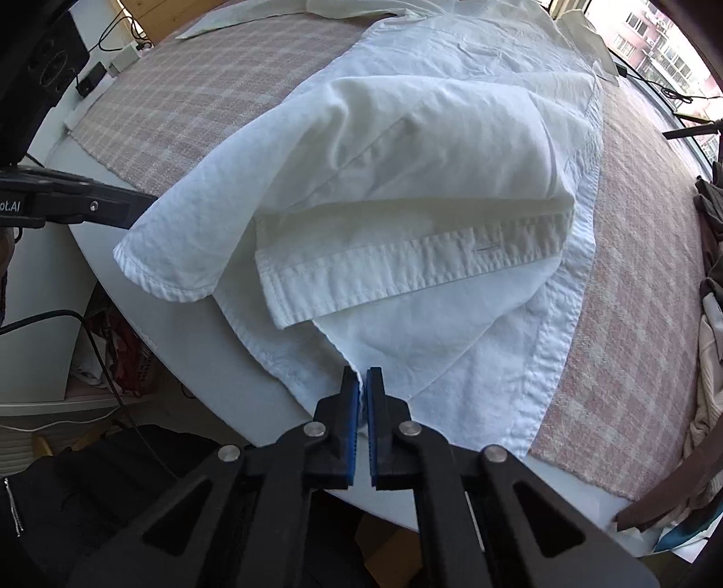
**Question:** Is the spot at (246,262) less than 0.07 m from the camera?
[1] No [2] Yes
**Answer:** 1

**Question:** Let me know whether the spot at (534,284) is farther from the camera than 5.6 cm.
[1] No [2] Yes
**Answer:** 2

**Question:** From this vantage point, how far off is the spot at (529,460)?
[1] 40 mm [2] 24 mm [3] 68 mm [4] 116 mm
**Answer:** 4

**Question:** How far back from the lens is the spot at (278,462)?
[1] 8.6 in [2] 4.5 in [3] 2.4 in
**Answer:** 3

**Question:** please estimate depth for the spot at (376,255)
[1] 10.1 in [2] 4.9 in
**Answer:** 2

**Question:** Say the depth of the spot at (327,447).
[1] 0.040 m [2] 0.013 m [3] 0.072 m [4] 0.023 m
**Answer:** 3

